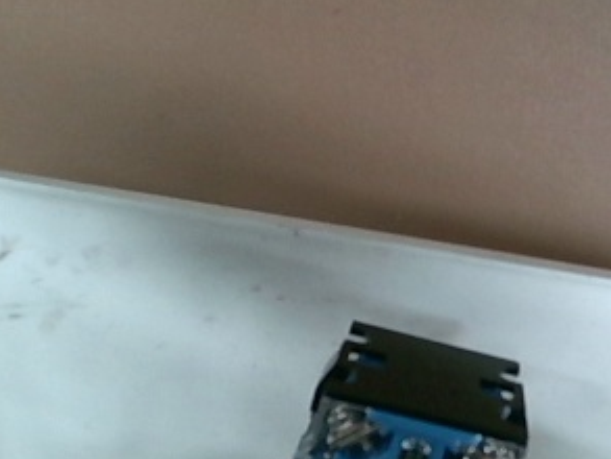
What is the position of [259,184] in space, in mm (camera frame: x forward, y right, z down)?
(339, -18, -18)

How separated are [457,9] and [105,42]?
146mm

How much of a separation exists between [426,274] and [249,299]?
0.040 m

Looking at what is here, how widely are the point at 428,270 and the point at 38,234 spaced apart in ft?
0.291

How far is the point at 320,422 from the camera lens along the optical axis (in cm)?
13.8

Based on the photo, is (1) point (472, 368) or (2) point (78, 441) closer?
(1) point (472, 368)

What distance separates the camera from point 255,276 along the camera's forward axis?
175 mm

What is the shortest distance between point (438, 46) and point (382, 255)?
0.550 ft

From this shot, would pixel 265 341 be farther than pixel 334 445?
Yes

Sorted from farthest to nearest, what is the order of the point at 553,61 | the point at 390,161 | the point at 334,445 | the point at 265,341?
1. the point at 390,161
2. the point at 553,61
3. the point at 265,341
4. the point at 334,445

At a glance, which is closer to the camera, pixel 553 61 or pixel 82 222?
pixel 82 222

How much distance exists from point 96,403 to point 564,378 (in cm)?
10.7

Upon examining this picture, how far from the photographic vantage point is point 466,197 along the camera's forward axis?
0.313 m

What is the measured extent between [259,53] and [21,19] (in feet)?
0.340

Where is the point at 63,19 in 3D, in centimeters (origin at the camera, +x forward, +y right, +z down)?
(35.3, -9.8, -8.6)

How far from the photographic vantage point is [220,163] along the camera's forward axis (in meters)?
0.342

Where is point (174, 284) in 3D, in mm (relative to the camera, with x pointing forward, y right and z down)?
(183, -28, 12)

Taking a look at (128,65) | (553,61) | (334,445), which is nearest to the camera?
(334,445)

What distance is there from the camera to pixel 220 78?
33.6 cm

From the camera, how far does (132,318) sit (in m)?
0.189

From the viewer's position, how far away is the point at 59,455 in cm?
20.1

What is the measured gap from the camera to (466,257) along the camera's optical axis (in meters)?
0.159

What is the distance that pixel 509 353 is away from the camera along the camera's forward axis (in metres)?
0.160
